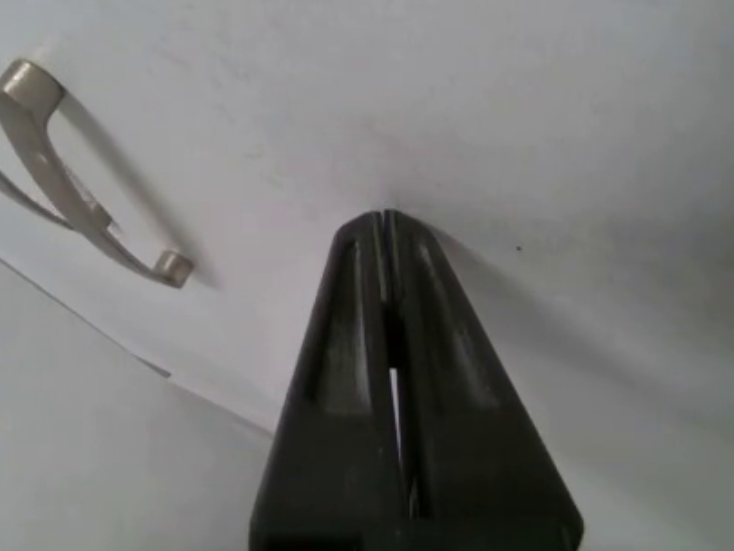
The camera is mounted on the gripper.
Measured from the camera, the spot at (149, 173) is 17 centimetres away.
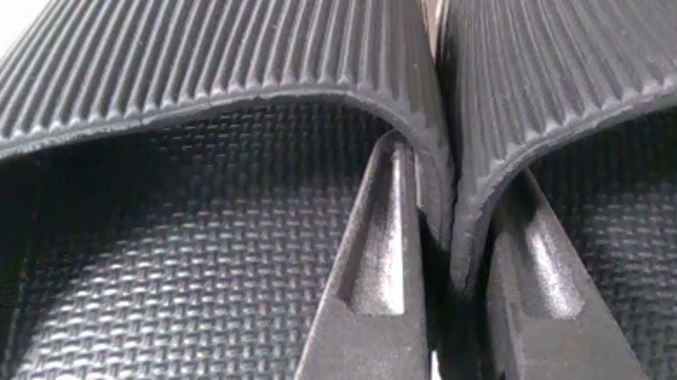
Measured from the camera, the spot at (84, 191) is 12 centimetres away.
